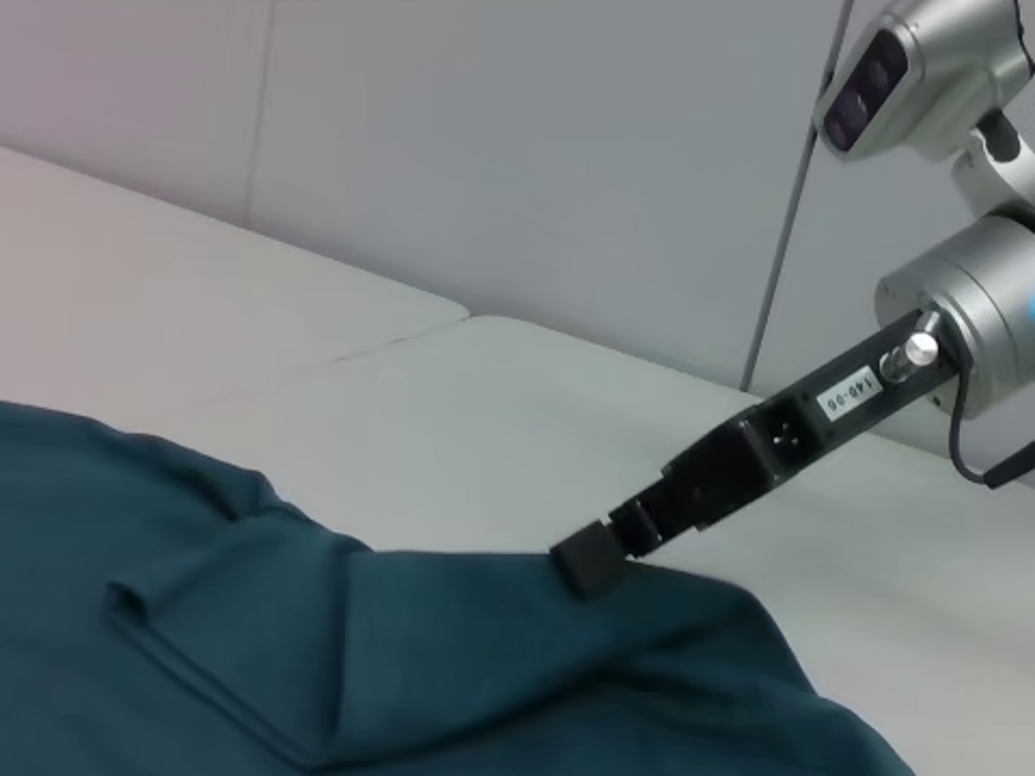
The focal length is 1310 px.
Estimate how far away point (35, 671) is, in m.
0.381
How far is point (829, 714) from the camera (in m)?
0.420
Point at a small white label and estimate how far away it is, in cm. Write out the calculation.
Pixel: (863, 386)
Edge pixels: (825, 409), (876, 377)
Size in the image = sqrt((876 - 825)^2 + (409 - 377)^2) = 60 px
Physical size ≈ 2.1 cm
Distance = focal length * physical size / size in the image = 1310 * 2.1 / 60 = 45.9 cm
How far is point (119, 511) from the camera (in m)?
0.480
